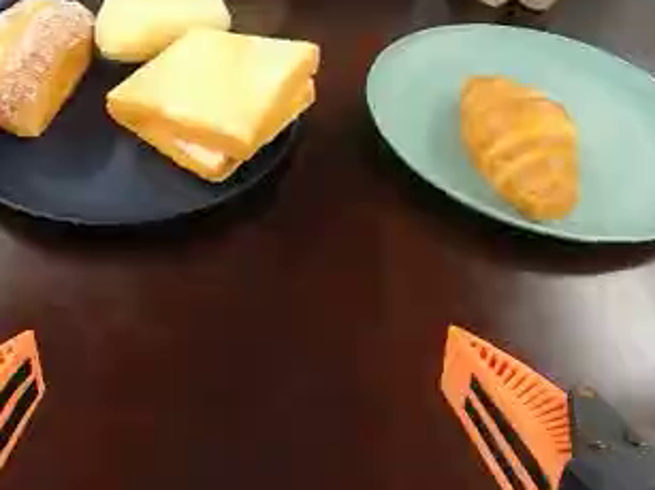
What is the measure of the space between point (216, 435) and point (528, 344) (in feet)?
0.570

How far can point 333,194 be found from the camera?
13.65 inches

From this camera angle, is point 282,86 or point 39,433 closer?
point 39,433

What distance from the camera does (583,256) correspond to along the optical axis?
34.7 centimetres

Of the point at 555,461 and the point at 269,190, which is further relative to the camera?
the point at 269,190

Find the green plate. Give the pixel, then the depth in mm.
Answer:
(417, 131), 389 mm

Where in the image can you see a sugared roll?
(26, 64)

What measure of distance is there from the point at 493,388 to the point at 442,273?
0.165m

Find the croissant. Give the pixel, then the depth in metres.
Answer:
(525, 148), 0.354 metres

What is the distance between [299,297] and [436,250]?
0.095 m

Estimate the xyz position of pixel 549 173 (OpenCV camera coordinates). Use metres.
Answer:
(0.137, -0.046, 0.346)

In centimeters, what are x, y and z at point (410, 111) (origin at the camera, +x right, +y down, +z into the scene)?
(6.2, -10.3, 40.3)

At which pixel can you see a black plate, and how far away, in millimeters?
(82,199), 300 millimeters

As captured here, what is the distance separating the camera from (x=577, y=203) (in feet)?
1.205

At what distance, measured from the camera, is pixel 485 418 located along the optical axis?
0.163 meters

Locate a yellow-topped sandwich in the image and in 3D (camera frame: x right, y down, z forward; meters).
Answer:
[212, 96], at (-0.076, -0.098, 0.323)

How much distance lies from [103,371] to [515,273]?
0.795ft

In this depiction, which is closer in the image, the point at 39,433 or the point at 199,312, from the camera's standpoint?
the point at 39,433

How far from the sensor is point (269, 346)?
26.9 cm

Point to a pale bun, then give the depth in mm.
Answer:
(161, 13), 375 mm

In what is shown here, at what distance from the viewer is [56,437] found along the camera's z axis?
21.9 cm

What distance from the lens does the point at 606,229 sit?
35.4 cm

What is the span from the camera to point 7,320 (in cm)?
24.8
